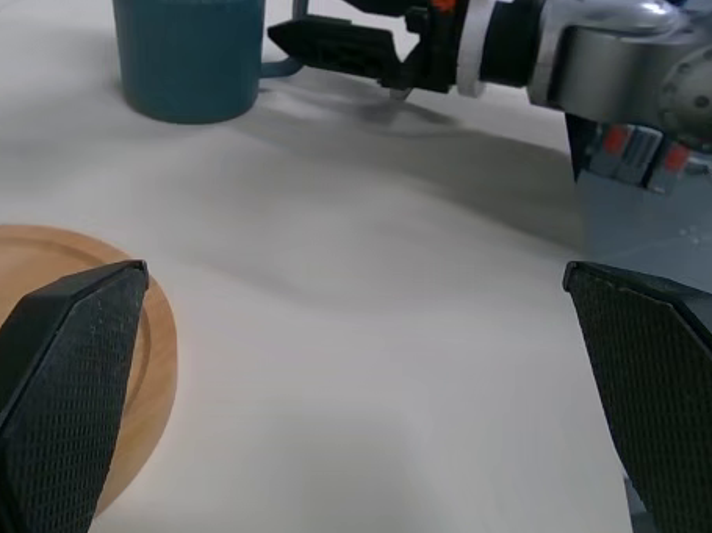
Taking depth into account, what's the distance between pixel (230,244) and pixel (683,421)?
19.4 cm
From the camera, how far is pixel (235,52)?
Depth: 30.6 cm.
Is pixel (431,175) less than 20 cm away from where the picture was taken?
no
